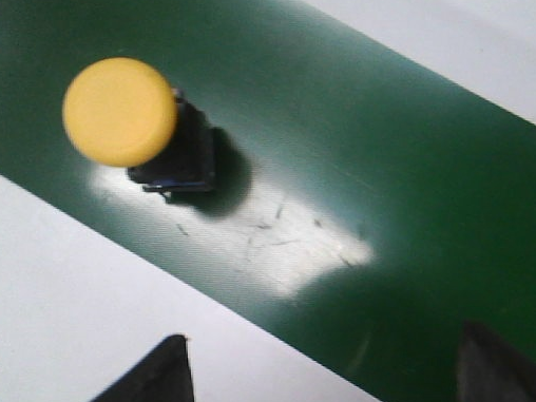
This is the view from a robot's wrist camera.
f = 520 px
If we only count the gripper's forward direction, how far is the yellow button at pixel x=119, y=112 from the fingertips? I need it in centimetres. About 7.7 cm, forward only.
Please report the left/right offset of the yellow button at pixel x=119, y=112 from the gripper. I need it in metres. Something like 0.070 m to the left.
